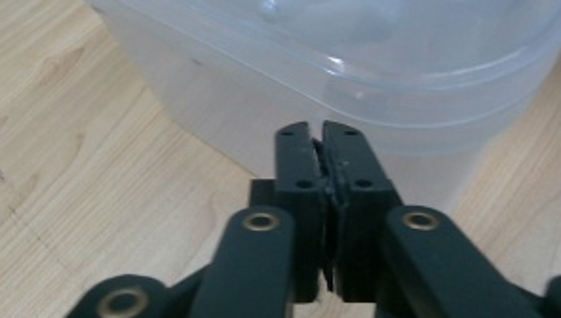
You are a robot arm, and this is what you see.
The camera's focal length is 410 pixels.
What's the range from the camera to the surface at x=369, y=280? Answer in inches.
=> About 3.4 in
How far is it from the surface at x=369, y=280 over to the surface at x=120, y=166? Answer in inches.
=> About 7.0 in
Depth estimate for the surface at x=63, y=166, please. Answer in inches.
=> About 9.2 in
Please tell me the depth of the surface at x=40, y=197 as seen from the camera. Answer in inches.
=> About 8.9 in
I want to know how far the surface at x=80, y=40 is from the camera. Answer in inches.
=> About 11.4 in
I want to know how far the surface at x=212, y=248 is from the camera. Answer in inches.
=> About 7.6 in
